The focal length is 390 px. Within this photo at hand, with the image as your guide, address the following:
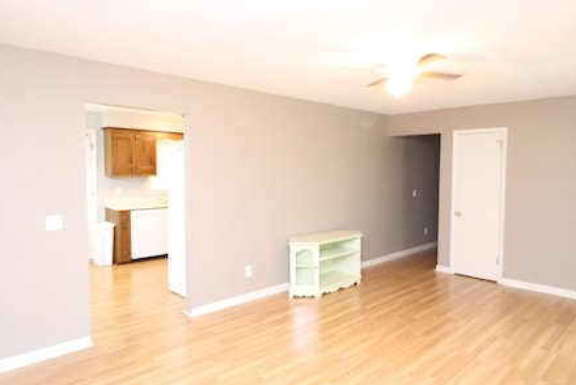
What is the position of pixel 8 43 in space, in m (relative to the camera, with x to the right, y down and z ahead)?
(-2.06, -1.10, 3.03)

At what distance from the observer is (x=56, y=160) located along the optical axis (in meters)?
3.29

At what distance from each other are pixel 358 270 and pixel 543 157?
9.09 feet

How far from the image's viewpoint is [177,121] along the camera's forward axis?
7115 millimetres

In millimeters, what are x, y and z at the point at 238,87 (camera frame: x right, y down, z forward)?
(-531, -1163, 4380)

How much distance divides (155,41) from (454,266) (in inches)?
196

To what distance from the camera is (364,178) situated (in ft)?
19.9

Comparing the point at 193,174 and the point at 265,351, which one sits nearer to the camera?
the point at 265,351

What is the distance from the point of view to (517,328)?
12.3 ft

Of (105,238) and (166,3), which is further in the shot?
(105,238)

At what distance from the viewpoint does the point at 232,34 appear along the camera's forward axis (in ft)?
8.87

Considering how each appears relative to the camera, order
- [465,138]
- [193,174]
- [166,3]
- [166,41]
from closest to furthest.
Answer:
[166,3] → [166,41] → [193,174] → [465,138]

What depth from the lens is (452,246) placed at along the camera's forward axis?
18.9 ft

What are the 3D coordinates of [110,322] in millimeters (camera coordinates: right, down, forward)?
(-1772, 1311, 4035)

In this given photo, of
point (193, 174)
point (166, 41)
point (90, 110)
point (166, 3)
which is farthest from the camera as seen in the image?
point (90, 110)

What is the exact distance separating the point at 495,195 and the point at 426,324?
7.81 ft

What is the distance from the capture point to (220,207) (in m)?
4.34

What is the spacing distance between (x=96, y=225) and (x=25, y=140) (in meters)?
3.44

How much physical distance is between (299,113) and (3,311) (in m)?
3.59

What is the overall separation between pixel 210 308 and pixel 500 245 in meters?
3.89

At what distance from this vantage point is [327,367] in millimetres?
3067

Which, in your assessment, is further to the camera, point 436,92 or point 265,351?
point 436,92

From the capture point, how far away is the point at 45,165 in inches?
127
